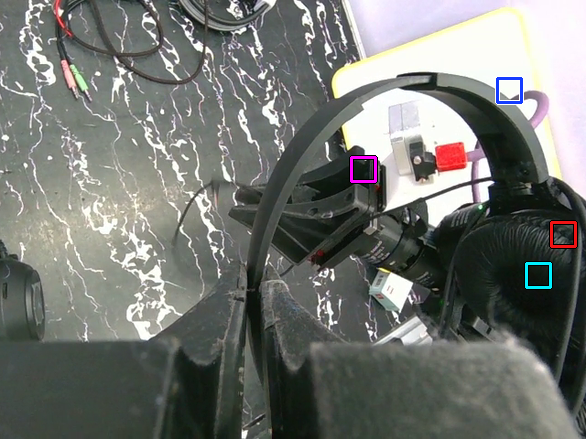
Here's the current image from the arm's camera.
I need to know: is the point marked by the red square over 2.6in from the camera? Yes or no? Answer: yes
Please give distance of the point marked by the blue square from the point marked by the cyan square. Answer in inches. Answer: approximately 20.3in
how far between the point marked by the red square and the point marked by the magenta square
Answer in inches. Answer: approximately 7.2in
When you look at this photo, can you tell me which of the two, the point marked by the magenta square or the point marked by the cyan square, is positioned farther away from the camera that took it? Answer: the point marked by the magenta square
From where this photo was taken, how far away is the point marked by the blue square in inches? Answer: approximately 23.4in
